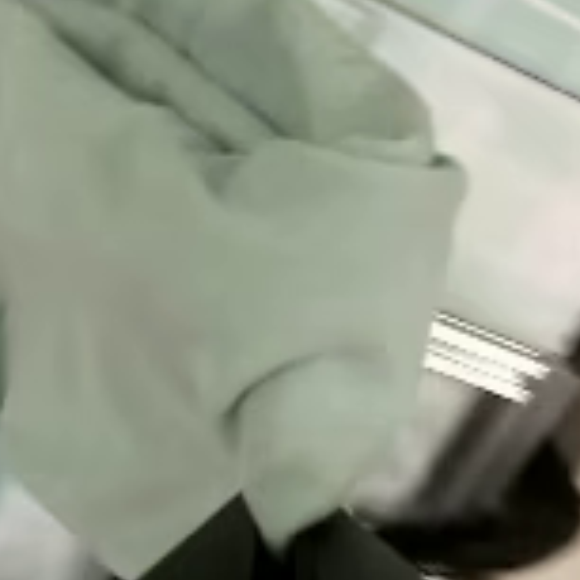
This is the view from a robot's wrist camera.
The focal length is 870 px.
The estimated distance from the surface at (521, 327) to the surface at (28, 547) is 27.3 cm.
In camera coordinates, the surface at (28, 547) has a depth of 43.9 cm.
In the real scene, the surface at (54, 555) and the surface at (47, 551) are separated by 0.5 cm, point to point.
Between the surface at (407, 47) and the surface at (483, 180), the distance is 6.8 cm.
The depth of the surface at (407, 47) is 37.3 cm.
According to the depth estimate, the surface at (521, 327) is 42.6 cm from the camera.
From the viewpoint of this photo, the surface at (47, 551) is 44.1 cm away.
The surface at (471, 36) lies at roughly 37.5 cm from the camera.
